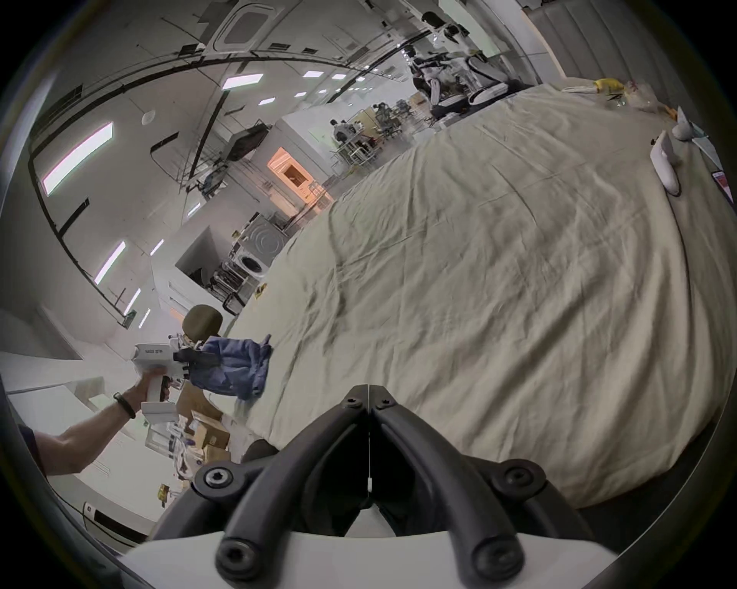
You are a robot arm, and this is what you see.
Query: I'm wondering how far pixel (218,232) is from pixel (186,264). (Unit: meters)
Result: Approximately 1.559 m.
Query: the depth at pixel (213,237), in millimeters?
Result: Approximately 6179 mm.
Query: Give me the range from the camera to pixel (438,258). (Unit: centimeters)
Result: Approximately 28.9 cm.
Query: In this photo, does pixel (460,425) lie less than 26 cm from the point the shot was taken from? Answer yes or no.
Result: Yes.
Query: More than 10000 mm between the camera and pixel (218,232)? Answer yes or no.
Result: No.
